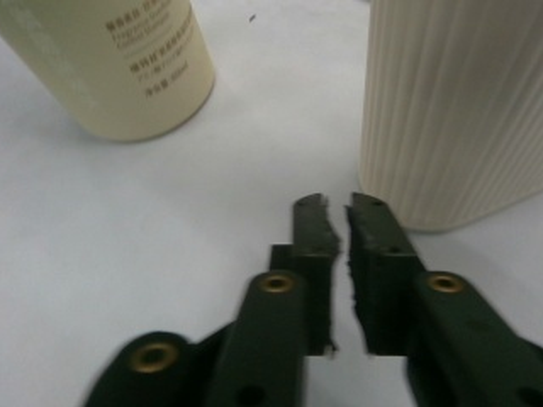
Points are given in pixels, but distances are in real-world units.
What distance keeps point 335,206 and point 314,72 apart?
85mm

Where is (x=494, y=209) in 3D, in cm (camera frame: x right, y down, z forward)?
(8.8, 0.2, 13.7)

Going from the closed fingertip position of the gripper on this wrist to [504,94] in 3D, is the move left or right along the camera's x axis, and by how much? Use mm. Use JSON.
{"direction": "right", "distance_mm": 36}

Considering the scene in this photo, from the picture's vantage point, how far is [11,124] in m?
0.215

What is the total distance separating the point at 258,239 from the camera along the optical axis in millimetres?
153

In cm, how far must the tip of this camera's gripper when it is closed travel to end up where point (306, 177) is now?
5.7

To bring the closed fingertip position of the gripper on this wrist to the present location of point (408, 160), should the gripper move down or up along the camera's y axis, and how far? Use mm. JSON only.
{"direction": "up", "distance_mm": 20}

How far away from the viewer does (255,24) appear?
229mm

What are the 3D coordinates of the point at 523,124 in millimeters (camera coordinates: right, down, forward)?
(68, -21, 94)

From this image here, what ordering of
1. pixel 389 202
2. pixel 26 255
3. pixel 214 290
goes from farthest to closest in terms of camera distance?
1. pixel 26 255
2. pixel 214 290
3. pixel 389 202

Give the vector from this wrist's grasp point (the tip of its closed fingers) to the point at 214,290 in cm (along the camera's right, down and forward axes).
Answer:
(-4.1, 2.7, 3.4)

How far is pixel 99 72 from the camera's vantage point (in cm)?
15.5

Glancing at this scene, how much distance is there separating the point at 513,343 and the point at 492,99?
0.194 feet

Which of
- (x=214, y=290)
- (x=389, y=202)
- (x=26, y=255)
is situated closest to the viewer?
(x=389, y=202)

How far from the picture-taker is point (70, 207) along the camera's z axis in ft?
0.584

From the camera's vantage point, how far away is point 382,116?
10.8cm

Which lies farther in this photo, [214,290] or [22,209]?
[22,209]

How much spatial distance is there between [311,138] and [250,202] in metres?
0.044

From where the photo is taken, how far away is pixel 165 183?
17.6 centimetres

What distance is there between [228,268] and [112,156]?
0.291 ft

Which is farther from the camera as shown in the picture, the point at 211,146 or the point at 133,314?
the point at 211,146

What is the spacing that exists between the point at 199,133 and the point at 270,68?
0.056m

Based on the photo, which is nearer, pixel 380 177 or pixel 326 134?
pixel 380 177

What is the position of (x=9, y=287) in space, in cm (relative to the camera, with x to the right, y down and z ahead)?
(-10.7, 3.5, 16.1)

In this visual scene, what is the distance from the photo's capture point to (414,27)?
79 millimetres

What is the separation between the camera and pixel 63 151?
197 millimetres

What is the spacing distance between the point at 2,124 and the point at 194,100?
0.113 meters
